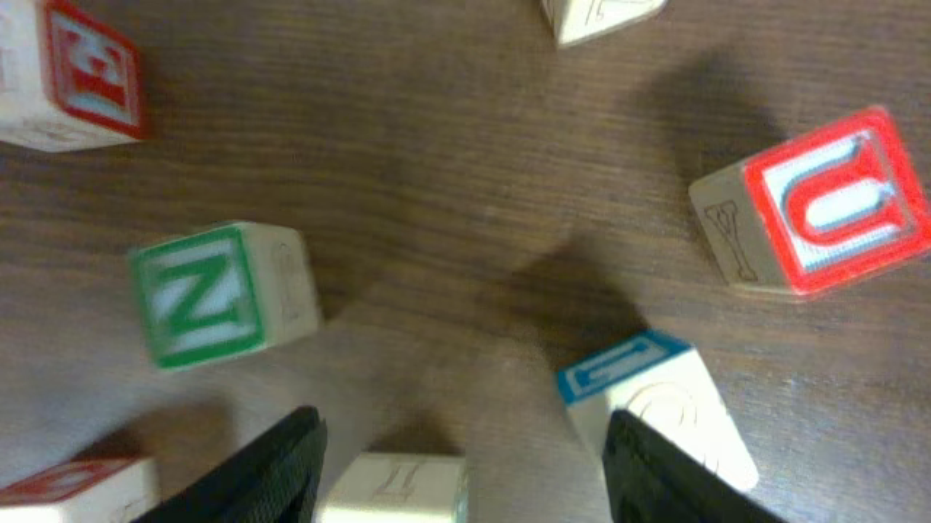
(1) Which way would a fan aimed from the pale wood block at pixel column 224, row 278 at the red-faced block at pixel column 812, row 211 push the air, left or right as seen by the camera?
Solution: right
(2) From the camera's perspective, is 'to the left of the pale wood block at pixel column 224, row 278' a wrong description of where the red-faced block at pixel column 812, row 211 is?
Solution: yes
